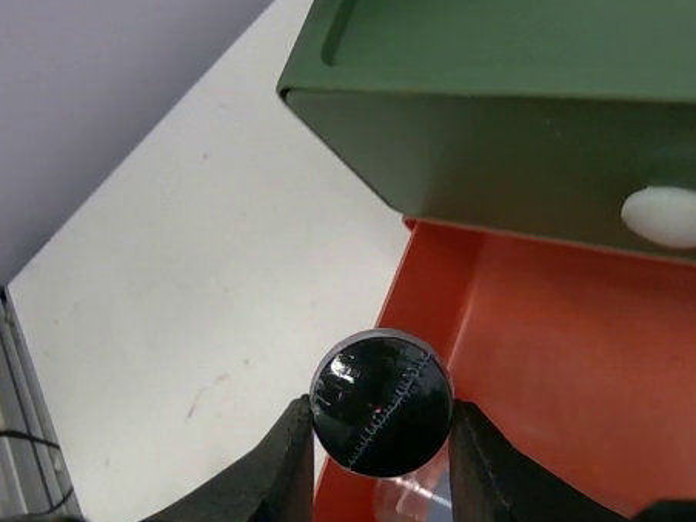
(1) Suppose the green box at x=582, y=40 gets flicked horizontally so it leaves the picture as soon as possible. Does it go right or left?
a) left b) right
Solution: b) right
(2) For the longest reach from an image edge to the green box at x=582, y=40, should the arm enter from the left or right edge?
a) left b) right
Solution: a) left
